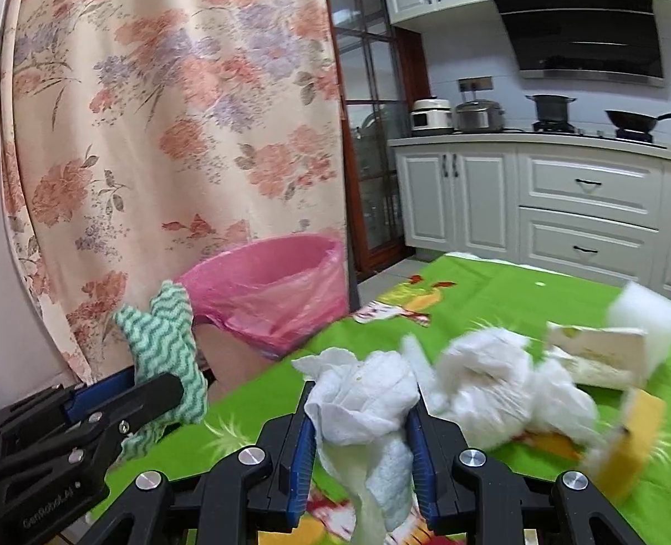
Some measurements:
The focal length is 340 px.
- Figure out whether the torn wrapper at 598,356 or the crumpled white paper towel at 362,403 is nearer the camera.
= crumpled white paper towel
- How far is the yellow sponge at 629,447 from where the picture was taken? Answer in metres.
= 0.110
- depth from camera for the surface at 507,531
Answer in metres.
= 0.044
- Work out how far the torn wrapper at 598,356 is from the white foam block at 643,314. Answer in metres.
= 0.061
